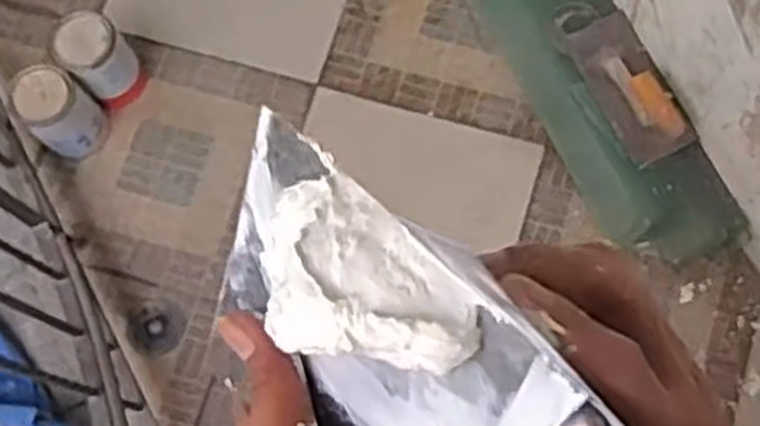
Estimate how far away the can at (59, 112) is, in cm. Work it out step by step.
Endpoints: (19, 71), (96, 151)
True size ~ 17.6 cm
Size in the image = sqrt((96 - 19)**2 + (151 - 71)**2) = 111 px
Focal length ~ 940 px
Distance = focal length * true size / size in the image = 940 * 17.6 / 111 = 149.0 cm
